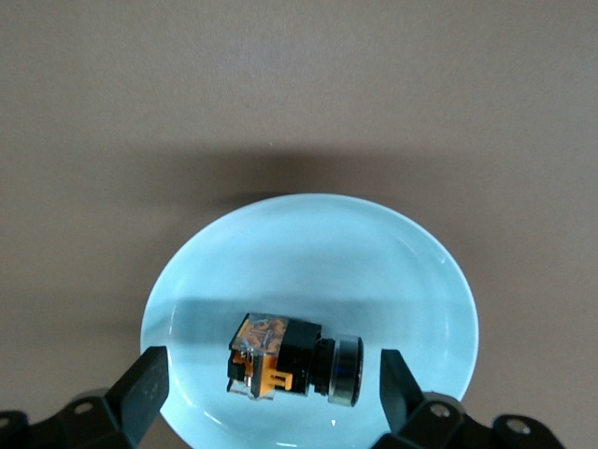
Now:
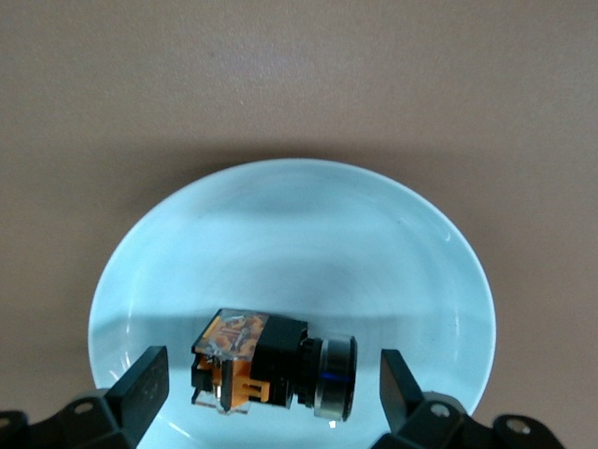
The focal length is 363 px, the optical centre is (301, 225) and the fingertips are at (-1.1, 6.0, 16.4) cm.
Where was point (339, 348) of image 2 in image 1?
[349, 347]
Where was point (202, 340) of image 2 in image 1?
[236, 339]
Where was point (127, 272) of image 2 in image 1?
[174, 280]
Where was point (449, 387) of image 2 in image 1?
[441, 379]
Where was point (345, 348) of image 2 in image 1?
[353, 347]
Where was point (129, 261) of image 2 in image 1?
[177, 270]
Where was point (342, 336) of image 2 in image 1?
[350, 337]
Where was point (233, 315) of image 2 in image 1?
[259, 319]
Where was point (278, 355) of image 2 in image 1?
[299, 352]
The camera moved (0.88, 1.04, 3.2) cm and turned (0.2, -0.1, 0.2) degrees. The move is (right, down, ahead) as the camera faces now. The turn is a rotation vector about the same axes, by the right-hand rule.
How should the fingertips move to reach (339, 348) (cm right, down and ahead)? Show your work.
Same point in image 1: (349, 347)
Lens distortion: small
Without the rotation = (349, 347) rotated by (-0.2, 0.1, -0.2) degrees = (350, 348)
Shift in x = 350 - 339 = 11 px
Pixels from centre = 350 - 301 = 49 px
Depth = (focal length * move right - pixels from centre * move ahead) / shift = (363 * 0.88 - 49 * 3.2) / 11 = (319.44 - 156.8) / 11 = 162.64 / 11 = 14.8 cm
Right of the camera = (x - centre x) * depth / focal length = (339 - 301) * 14.8 / 363 = 1.5 cm
Down from the camera = (y - centre y) * depth / focal length = (348 - 225) * 14.8 / 363 = 5.0 cm
Offset = (right, down, depth) - fingertips = (1.5, 5.0, 14.8) - (-1.1, 6.0, 16.4) = (2.6, -1.0, -1.6) cm
Is that point where the fingertips would close? maybe
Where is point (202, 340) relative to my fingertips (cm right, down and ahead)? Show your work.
Same point in image 1: (236, 339)
Lens distortion: small
Without the rotation = (236, 339) rotated by (-0.2, 0.1, -0.2) degrees = (237, 341)
Shift in x = 237 - 202 = 35 px
Pixels from centre = 237 - 301 = -64 px
Depth = (focal length * move right - pixels from centre * move ahead) / shift = (363 * 0.88 - (-64) * 3.2) / 35 = (319.44 - (-204.8)) / 35 = 524.24 / 35 = 15.0 cm
Right of the camera = (x - centre x) * depth / focal length = (202 - 301) * 15.0 / 363 = -4.1 cm
Down from the camera = (y - centre y) * depth / focal length = (340 - 225) * 15.0 / 363 = 4.8 cm
Offset = (right, down, depth) - fingertips = (-4.1, 4.8, 15.0) - (-1.1, 6.0, 16.4) = (-3.0, -1.2, -1.4) cm
Is that point where the fingertips would close? maybe
